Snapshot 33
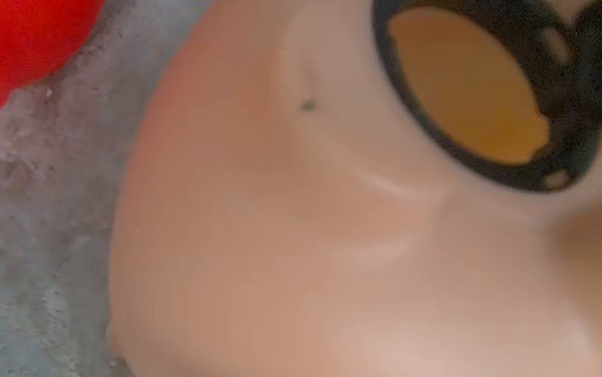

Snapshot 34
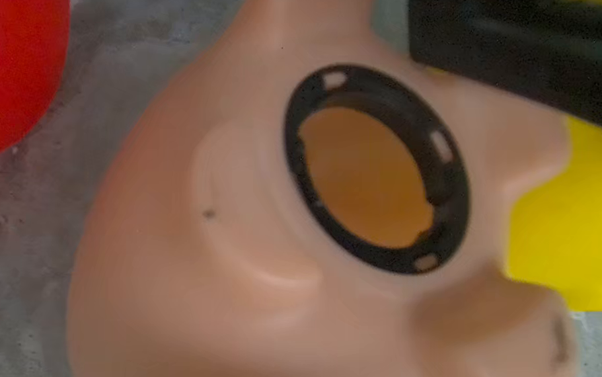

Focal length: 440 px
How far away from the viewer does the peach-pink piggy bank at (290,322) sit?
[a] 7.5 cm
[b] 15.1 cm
a
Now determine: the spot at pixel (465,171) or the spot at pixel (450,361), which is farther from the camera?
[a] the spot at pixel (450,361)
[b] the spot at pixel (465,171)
b
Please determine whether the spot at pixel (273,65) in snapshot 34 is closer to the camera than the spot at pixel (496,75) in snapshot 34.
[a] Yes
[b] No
a
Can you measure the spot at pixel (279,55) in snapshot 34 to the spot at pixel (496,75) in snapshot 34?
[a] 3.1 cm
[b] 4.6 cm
b
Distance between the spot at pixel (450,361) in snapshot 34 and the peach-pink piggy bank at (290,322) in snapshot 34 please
2.5 cm.
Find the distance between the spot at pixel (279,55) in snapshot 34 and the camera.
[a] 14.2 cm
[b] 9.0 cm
b
